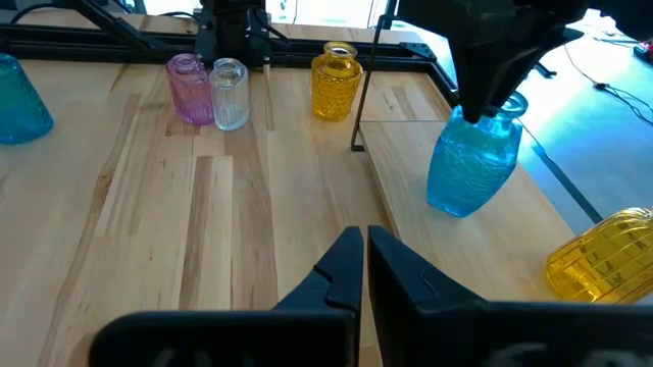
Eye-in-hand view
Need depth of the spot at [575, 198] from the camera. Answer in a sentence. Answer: The depth is 68.7 in.
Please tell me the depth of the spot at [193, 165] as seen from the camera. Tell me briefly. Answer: 16.0 in from the camera.
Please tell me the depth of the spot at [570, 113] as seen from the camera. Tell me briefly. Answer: Looks like 93.0 in.
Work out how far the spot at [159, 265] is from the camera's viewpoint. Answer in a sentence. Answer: I'd estimate 12.4 in.
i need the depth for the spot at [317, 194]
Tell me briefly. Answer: Close to 15.9 in.
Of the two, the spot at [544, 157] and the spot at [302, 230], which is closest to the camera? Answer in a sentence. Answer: It's the spot at [302, 230].
